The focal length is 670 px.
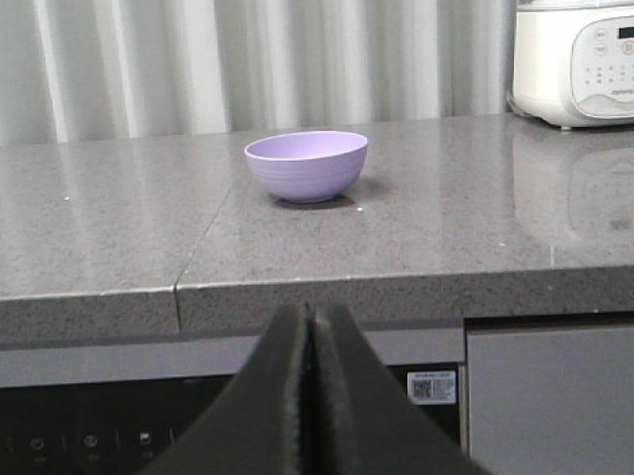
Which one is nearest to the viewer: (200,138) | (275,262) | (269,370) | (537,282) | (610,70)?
(269,370)

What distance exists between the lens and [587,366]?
54.8cm

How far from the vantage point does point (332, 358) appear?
9.7cm

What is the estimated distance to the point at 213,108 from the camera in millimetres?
1119

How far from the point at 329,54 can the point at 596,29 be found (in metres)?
0.42

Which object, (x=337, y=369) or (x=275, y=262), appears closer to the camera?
(x=337, y=369)

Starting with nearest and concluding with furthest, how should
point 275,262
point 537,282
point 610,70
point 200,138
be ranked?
point 537,282 < point 275,262 < point 610,70 < point 200,138

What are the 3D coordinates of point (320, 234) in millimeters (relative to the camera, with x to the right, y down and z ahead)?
(3, -3, 610)

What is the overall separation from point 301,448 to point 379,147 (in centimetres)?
85.1

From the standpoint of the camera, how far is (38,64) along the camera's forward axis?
1.14 m

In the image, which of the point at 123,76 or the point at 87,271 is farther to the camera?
the point at 123,76

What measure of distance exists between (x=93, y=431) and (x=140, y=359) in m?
0.09

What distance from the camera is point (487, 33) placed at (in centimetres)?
107.5

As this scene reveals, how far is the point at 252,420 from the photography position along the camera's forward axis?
0.265ft

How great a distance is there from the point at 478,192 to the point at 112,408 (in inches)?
15.93

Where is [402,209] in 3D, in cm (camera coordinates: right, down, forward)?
(8.4, -2.7, 65.8)

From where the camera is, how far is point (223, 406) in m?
0.08

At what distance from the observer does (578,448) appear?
1.890 feet

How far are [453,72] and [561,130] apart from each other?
0.24m

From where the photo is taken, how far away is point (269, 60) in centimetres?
109.8

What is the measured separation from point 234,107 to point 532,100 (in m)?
0.48

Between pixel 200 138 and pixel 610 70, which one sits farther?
pixel 200 138

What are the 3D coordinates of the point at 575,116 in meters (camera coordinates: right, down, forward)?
(0.349, -0.164, 0.901)
